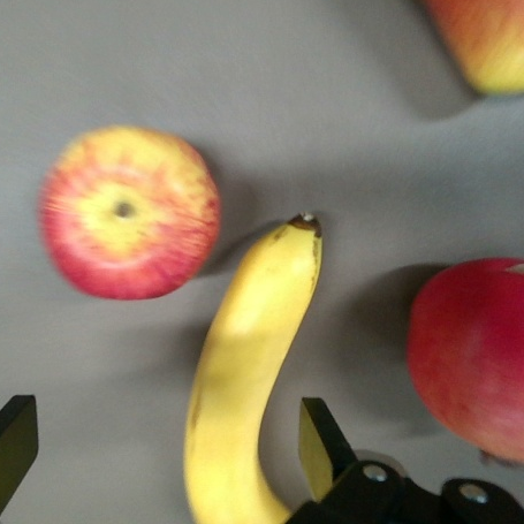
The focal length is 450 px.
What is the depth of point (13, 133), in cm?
23.1
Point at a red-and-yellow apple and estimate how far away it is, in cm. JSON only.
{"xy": [129, 212], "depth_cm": 16.5}
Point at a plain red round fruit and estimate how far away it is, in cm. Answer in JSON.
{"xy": [492, 356], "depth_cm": 15.5}
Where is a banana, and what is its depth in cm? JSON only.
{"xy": [252, 351], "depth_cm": 19.5}
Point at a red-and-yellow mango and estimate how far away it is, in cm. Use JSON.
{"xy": [496, 22], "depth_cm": 16.1}
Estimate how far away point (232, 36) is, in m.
0.212
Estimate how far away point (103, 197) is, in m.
0.164
